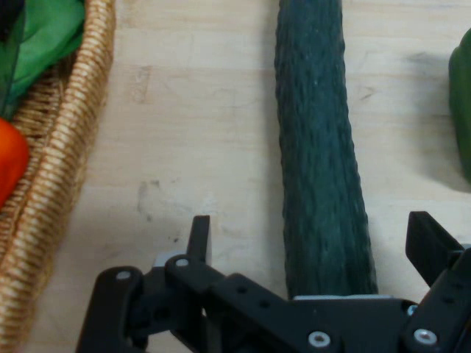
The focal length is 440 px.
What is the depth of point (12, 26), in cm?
23.5
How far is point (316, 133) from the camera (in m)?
0.213
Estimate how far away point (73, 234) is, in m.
0.231
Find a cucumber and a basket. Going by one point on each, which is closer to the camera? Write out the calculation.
Cucumber: at (320, 154), depth ≈ 20.9 cm
Basket: at (62, 162), depth ≈ 16.2 cm
Compare the depths: 16.2 < 20.9
Closer to the camera: basket
